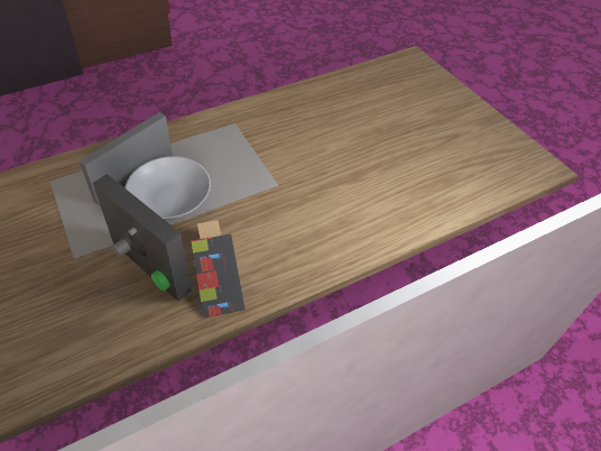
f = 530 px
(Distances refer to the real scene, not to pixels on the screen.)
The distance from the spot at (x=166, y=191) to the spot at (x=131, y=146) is 12.2 cm.
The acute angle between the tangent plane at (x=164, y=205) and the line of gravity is 90 deg.
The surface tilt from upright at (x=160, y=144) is 0 deg.
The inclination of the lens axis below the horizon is 51 deg.
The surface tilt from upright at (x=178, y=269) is 0 deg.
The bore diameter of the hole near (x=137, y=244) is 5.2 cm.
